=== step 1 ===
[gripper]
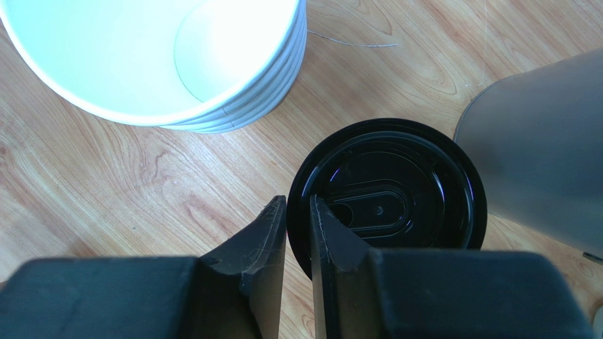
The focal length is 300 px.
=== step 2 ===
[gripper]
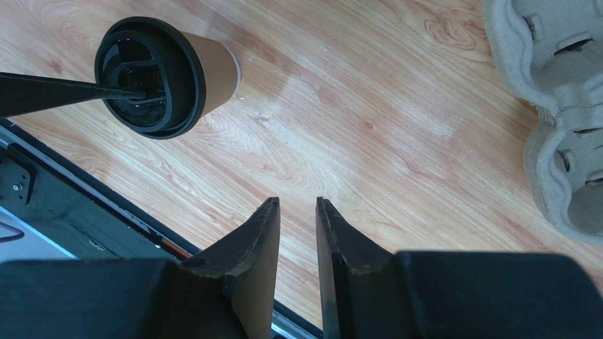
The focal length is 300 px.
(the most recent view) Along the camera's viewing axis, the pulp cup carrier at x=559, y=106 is 8 in out.
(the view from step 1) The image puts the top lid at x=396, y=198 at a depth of 6 in.
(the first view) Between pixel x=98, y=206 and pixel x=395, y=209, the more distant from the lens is pixel x=98, y=206.
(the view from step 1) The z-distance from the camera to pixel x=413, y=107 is 9 in.
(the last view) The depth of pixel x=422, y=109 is 11 in.
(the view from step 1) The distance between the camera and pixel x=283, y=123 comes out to 9 in.
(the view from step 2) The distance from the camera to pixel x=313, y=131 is 12 in.
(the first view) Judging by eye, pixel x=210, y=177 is 9 in from the camera.
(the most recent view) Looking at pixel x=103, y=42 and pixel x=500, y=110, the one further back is pixel x=500, y=110.
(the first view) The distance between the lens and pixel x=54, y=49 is 4 in.
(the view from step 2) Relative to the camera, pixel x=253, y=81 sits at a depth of 12 in.
